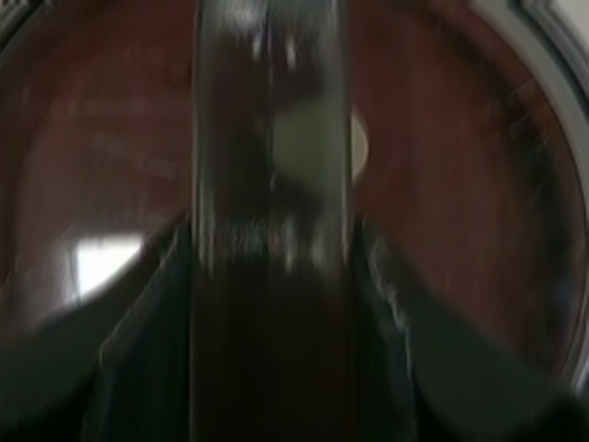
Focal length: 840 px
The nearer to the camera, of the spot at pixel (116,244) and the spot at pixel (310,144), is the spot at pixel (310,144).
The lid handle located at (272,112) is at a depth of 0.13 meters.
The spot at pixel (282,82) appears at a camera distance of 0.13 meters.
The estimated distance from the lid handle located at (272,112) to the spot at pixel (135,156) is 0.05 meters.
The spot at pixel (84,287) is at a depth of 0.16 meters.
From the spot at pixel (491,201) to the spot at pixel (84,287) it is 0.08 meters.
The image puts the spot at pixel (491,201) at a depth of 0.17 meters.
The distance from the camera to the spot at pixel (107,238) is 0.16 meters.
